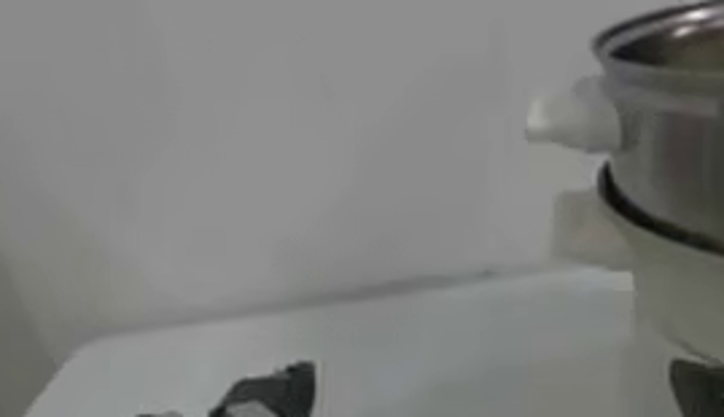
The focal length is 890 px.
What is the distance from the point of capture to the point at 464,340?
63.0cm

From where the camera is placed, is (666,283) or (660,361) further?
(660,361)

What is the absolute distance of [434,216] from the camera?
72.1 cm

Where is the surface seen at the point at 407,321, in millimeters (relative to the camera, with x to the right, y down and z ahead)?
(36, 85, 676)

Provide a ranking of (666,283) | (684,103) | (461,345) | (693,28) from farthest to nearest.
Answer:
(461,345) > (693,28) > (666,283) > (684,103)

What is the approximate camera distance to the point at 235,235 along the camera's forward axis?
0.737 metres

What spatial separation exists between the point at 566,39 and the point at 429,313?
238 mm

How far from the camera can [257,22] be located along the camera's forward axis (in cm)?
68.5

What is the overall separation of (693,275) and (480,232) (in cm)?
37.3

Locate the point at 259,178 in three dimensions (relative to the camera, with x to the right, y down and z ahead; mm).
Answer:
(-80, -24, 722)

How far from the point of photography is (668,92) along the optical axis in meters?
0.340

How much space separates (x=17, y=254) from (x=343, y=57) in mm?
314

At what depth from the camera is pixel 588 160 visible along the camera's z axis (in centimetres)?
69.7

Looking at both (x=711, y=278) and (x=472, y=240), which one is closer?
(x=711, y=278)

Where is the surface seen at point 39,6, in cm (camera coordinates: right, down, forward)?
(-24.4, -15.4, 69.3)

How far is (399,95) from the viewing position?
0.694 metres

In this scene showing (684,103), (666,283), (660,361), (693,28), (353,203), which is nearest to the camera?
(684,103)

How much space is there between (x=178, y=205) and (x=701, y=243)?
1.577 feet

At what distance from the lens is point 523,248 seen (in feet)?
2.377

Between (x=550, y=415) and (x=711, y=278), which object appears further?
(x=550, y=415)

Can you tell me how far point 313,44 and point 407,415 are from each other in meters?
0.296

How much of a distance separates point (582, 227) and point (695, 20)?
15.9cm

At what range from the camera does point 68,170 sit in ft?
2.395
